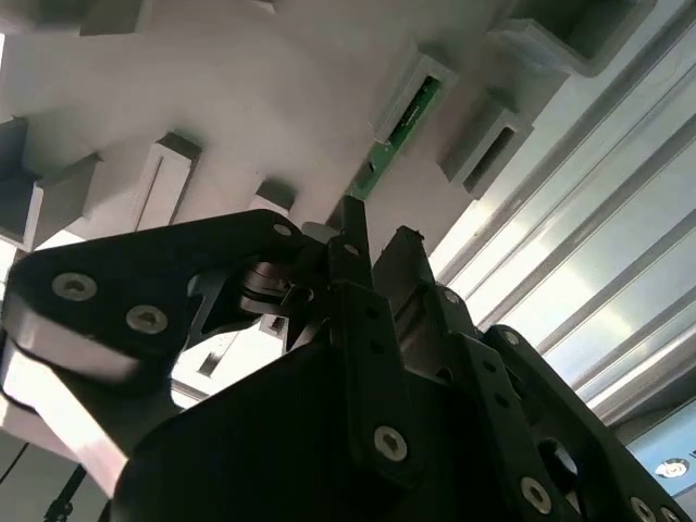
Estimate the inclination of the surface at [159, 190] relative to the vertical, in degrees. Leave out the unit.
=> 84
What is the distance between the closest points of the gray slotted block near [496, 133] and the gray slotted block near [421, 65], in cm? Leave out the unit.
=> 2.1
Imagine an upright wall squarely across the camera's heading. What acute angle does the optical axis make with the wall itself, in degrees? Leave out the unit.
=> 30
